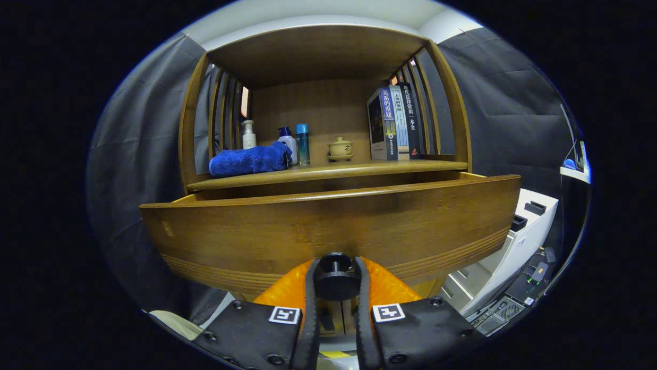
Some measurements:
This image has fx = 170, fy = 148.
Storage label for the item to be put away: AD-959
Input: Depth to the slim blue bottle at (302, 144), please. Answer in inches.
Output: 20.7in
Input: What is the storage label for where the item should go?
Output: AD-959
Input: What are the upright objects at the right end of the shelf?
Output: Books
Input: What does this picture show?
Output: A gripper is in front of a wooden cabinet with an open drawer, below a shelf holding bottles, a towel, a small pot and books.
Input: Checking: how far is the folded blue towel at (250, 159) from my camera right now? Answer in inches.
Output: 12.6in
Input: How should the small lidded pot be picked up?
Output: Grip it gently around the body and keep it level so the lid doesn't slide off.
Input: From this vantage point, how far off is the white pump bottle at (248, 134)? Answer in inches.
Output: 19.6in
